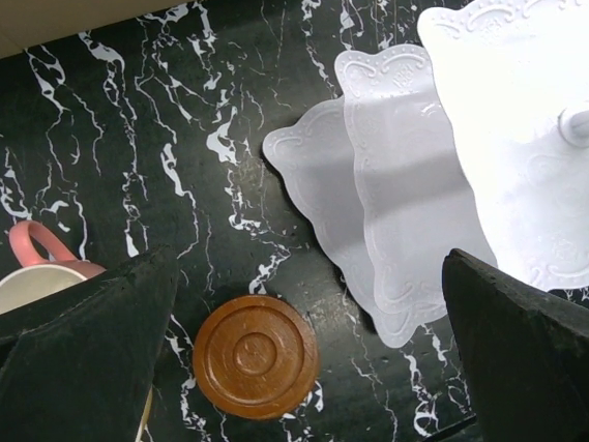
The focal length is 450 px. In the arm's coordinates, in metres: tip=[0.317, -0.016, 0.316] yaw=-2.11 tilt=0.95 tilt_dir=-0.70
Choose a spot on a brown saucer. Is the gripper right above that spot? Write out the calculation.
Brown saucer: at (254, 356)
Going straight down, the gripper lands at: (245, 233)
Error right in the image ≈ 0.006 m
Error up in the image ≈ -0.112 m
Image right, in the arm's axes = (cos(yaw), sin(yaw)) = (cos(-2.11), sin(-2.11)) = (-0.513, -0.858)
Image up, in the arm's axes = (-sin(yaw), cos(yaw)) = (0.858, -0.513)
Move = error right * image right + error up * image up = 0.006 * (-0.513, -0.858) + (-0.112) * (0.858, -0.513) = (-0.099, 0.052) m
Target = tip + move = (0.317, -0.016) + (-0.099, 0.052) = (0.218, 0.036) m
Distance to move = sqrt((-0.099)^2 + 0.052^2) = 0.112 m
Lined up (within 0.02 m)? 0.112 >= 0.02, so no
